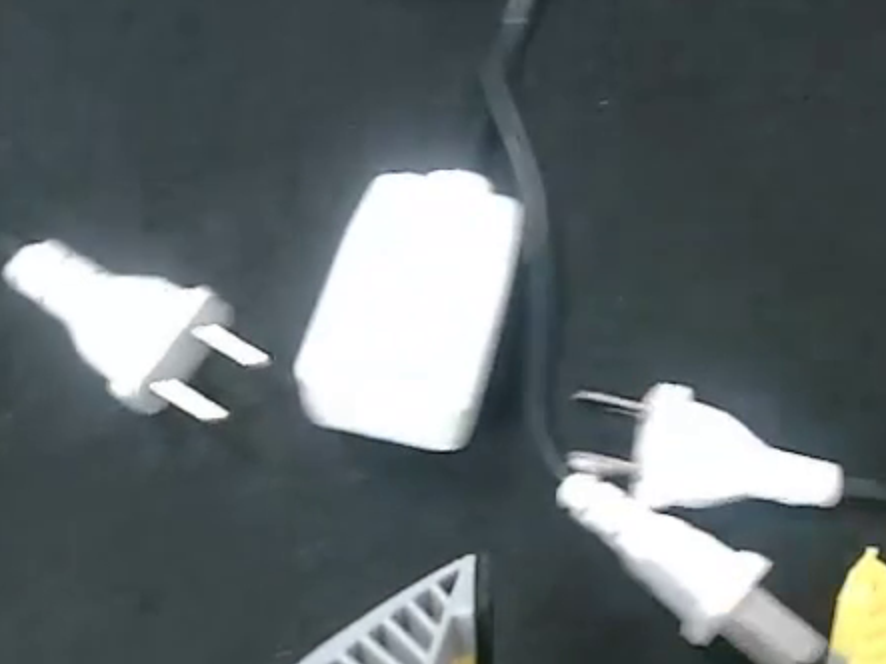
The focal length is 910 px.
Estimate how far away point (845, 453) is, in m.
0.187
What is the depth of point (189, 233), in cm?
18.8
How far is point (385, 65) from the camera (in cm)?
20.2
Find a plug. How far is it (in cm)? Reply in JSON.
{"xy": [145, 331], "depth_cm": 17.0}
